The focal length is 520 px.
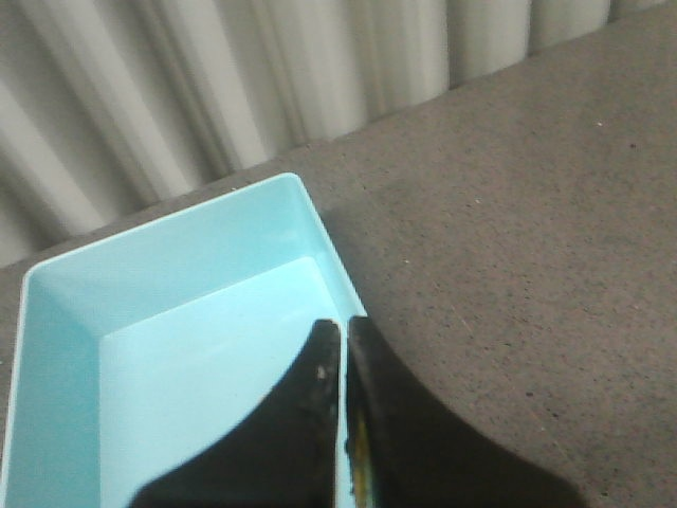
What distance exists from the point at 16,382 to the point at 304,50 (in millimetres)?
438

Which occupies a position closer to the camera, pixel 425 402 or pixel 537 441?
pixel 425 402

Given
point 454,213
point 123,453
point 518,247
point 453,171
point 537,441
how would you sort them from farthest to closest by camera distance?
point 453,171 > point 454,213 > point 518,247 > point 123,453 > point 537,441

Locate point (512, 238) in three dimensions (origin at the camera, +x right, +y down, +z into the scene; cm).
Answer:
(16.4, 0.5, 49.4)

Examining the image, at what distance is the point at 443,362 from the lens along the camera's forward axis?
415 millimetres

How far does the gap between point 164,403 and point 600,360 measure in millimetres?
341

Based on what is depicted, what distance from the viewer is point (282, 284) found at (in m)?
0.491

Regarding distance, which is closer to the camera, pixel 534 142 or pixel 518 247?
pixel 518 247

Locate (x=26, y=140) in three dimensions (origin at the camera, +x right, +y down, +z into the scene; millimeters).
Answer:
(-317, -94, 535)

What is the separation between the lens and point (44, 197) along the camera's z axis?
589mm

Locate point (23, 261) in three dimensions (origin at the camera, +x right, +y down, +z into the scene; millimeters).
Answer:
(-351, 32, 585)

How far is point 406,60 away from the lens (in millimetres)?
646

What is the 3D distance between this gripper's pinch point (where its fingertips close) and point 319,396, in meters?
0.040

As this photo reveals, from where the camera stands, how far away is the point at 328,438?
6.7 centimetres

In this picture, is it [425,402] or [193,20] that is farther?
[193,20]

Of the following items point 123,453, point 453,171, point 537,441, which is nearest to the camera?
point 537,441

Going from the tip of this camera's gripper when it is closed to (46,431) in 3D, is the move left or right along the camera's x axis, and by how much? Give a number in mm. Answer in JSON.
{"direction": "left", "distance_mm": 198}

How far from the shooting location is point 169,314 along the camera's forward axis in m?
0.486

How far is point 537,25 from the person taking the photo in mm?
679

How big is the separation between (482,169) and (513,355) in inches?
9.05

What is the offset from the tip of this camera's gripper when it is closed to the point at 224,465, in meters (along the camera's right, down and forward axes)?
(-0.012, -0.008, -0.059)

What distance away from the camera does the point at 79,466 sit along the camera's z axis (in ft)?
1.236

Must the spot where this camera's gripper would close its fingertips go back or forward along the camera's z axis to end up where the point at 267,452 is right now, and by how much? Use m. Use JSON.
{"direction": "back", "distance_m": 0.056}

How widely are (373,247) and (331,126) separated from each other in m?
0.227

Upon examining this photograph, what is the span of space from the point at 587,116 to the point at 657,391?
1.127 feet

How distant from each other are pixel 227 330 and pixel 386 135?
1.027 feet

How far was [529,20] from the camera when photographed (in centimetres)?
67.1
